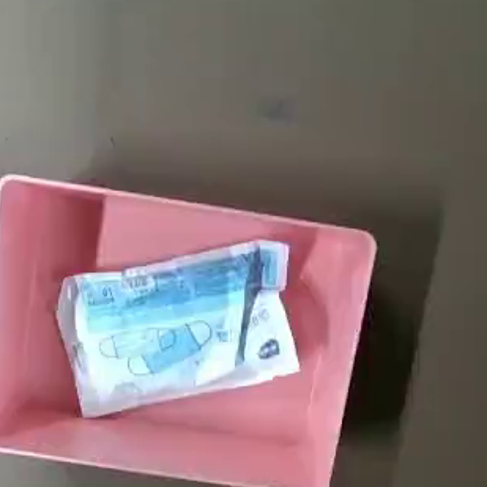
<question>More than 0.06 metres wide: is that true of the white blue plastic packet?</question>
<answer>yes</answer>
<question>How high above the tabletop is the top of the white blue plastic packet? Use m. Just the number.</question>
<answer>0.041</answer>
